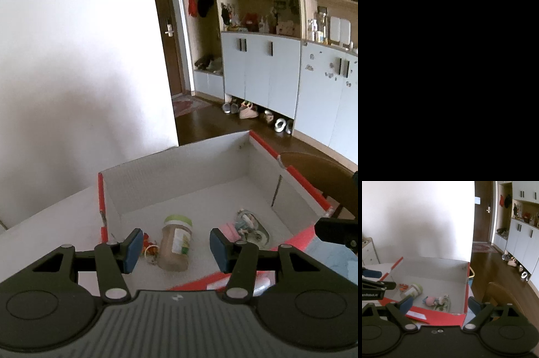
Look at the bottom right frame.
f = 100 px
Q1. How far does the camera sit from the spot at [514, 289]?
A1. 1.345 m.

Q2. How much distance lies between the spot at [519, 286] and the pink figurine near [431, 301], point to point?
A2. 1.639 m.

Q3. Find the distance between the spot at [368, 290] and the spot at [514, 289].
A3. 1.698 m.

Q4. Say whether the pink figurine near [431, 301] is located less than 0.5 m from the camera that shot this. Answer yes or no.
A4. Yes.

Q5. Quick one: depth of the spot at [368, 290]?
A5. 0.103 m.

